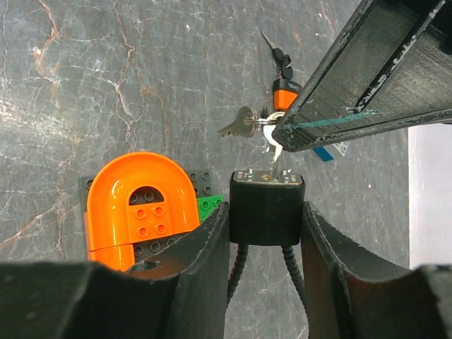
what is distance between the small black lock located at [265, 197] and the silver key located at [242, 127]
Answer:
Roughly 3.4 centimetres.
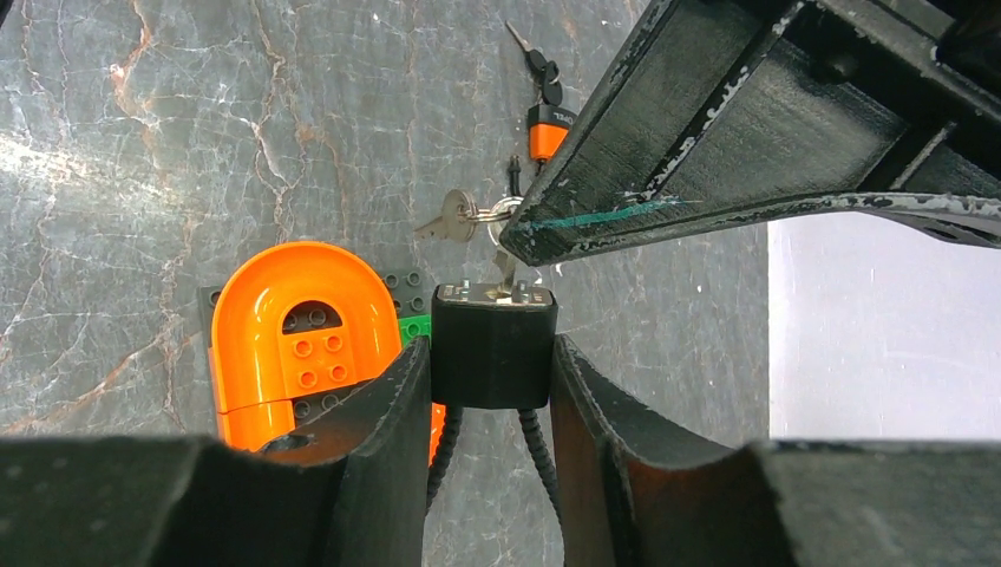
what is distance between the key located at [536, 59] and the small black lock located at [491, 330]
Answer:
Roughly 36.1 centimetres.
